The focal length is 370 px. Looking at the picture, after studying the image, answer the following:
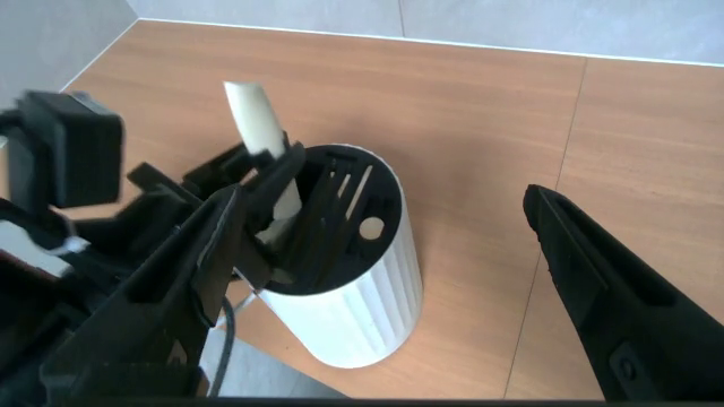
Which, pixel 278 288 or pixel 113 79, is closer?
pixel 278 288

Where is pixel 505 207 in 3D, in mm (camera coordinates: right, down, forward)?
(198, 7, 503)

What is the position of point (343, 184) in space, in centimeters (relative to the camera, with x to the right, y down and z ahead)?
(-1.5, -1.5, 32.3)

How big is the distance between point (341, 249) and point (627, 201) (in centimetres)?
40.6

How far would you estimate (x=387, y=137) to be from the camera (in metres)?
0.62

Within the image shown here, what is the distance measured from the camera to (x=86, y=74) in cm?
95.1

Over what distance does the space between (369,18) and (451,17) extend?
6.57 inches

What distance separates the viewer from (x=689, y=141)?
0.50 metres

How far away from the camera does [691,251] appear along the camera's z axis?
0.43 m

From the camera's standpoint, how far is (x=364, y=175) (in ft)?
1.06

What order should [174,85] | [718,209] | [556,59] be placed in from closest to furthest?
[718,209] < [556,59] < [174,85]

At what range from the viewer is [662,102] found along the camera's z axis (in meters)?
0.54

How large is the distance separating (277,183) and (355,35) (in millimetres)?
608

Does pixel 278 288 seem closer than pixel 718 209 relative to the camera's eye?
Yes

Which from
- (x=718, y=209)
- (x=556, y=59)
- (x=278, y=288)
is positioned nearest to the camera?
(x=278, y=288)

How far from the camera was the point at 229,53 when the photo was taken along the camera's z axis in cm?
85.9

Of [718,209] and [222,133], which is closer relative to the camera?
[718,209]

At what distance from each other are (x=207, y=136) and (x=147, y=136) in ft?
0.49

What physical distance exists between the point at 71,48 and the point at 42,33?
0.06 meters

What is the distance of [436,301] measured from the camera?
45.8cm

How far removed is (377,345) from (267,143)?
233 millimetres

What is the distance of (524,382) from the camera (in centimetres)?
39.4

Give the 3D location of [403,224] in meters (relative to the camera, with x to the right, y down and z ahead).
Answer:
(0.036, 0.018, 0.305)
